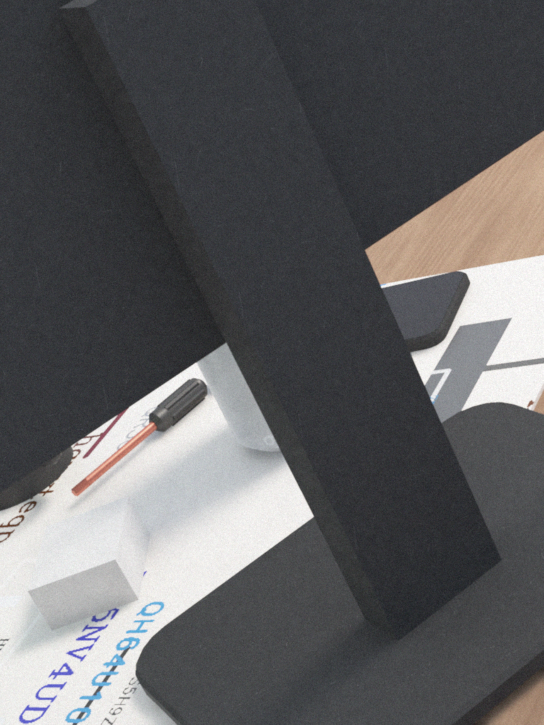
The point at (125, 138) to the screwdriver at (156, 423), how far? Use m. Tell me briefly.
0.357 meters
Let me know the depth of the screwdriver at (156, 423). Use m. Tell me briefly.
Maybe 0.835 meters.
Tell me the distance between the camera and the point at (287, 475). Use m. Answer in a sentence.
I'd say 0.737 meters.
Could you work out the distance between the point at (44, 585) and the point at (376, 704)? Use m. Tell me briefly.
Approximately 0.214 meters.
